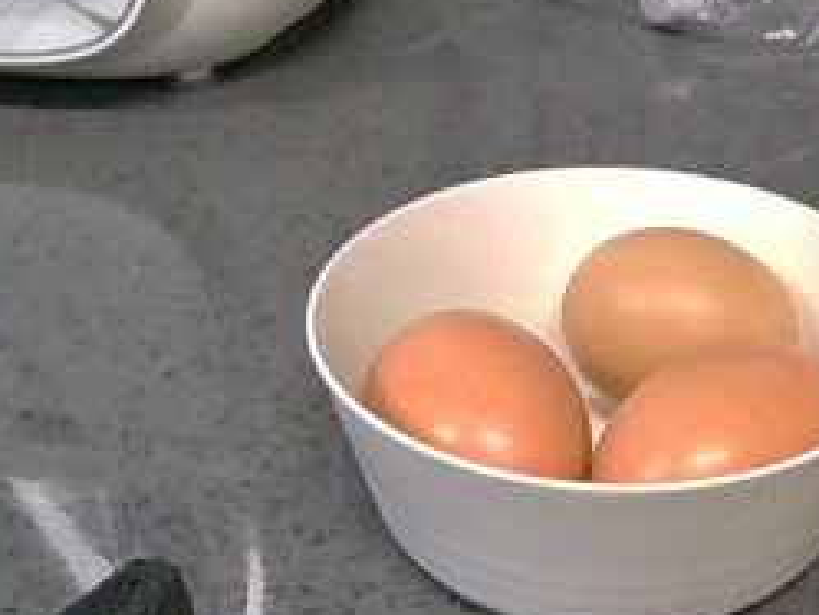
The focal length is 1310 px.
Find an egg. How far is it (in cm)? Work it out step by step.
Location: (465, 376)
Opposite edges: (377, 352), (586, 421)
Apparent span = √((586 − 377)² + (421 − 352)²) = 220 px
Physical span ≈ 4.3 cm
Depth = focal length × physical span / apparent span = 1310 × 4.3 / 220 = 25.6 cm
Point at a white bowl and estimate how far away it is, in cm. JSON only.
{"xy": [580, 557], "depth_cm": 21.8}
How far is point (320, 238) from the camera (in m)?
0.374
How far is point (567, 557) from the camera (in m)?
0.219
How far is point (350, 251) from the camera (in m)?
0.266
